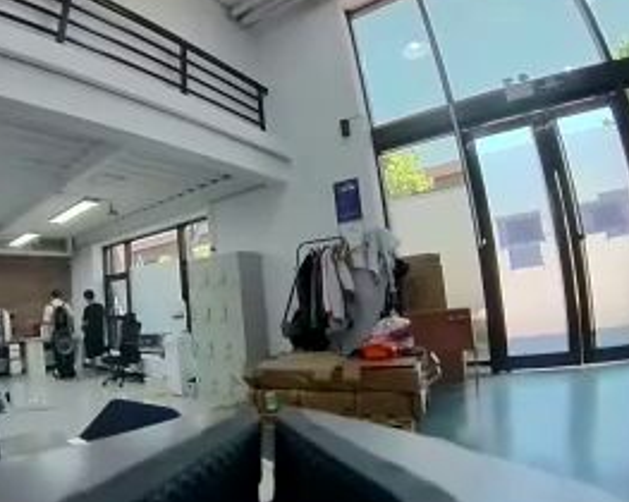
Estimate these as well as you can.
Prompt: The surface at x=460, y=37 is how far from the camera, in feet?
Response: 12.1

Prompt: The surface at x=46, y=137 — depth, in feet?
Response: 9.0

Prompt: How far back from the lens is the surface at x=3, y=230, in feet?
Response: 14.7

Prompt: Which of these two is further from the camera: the surface at x=563, y=1, the surface at x=257, y=101?
Response: surface at x=257, y=101

Prompt: Distance from camera to the surface at x=357, y=357: does it exceed 20 ft?
Response: No.

